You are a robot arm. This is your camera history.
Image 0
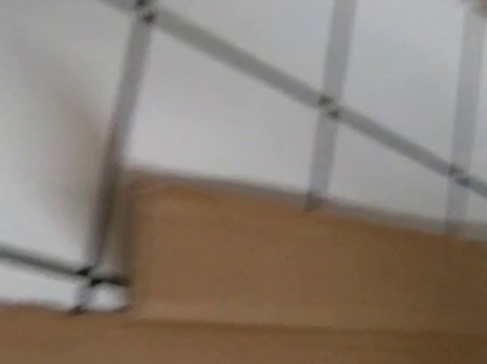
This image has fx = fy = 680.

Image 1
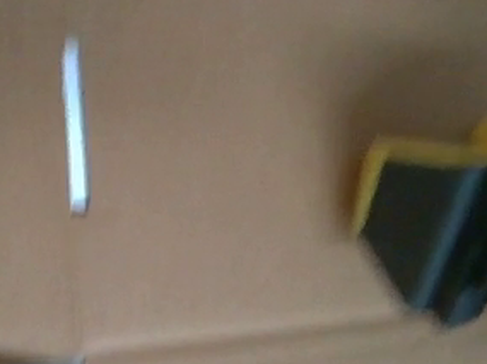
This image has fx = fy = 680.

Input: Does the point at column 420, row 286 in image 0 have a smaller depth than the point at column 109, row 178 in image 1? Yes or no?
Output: No.
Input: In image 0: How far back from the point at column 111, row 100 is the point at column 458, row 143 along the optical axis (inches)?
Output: 5.5
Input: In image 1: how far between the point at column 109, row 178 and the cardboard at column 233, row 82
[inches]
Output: 2.6
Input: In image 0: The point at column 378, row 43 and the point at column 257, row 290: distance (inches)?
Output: 5.5
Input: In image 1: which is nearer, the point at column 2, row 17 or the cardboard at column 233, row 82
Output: point at column 2, row 17
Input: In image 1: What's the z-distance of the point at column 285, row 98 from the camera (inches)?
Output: 11.1
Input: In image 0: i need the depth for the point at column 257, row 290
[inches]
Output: 10.7
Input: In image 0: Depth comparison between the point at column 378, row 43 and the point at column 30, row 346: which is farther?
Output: point at column 378, row 43
